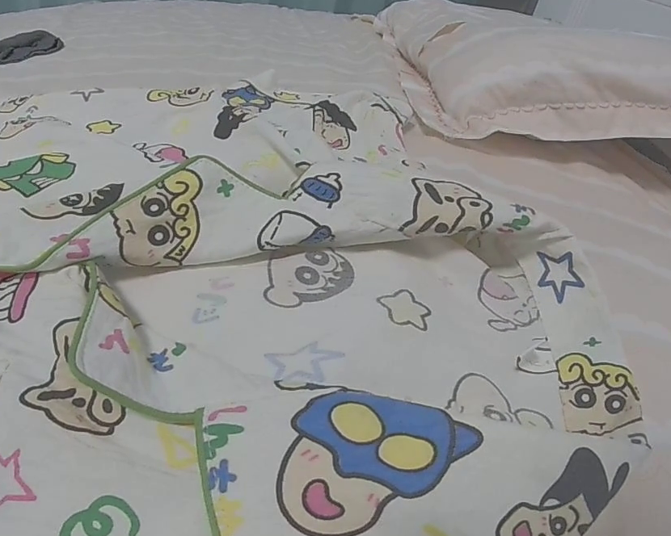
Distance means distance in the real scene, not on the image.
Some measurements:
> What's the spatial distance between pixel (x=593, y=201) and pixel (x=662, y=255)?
Approximately 0.078 meters
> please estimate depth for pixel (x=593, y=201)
Approximately 0.356 meters
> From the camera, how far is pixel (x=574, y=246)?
Approximately 0.192 meters
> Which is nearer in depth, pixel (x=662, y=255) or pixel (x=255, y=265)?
Pixel (x=255, y=265)
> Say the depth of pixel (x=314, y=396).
Approximately 0.113 meters
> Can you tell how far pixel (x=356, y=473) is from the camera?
Approximately 0.095 meters
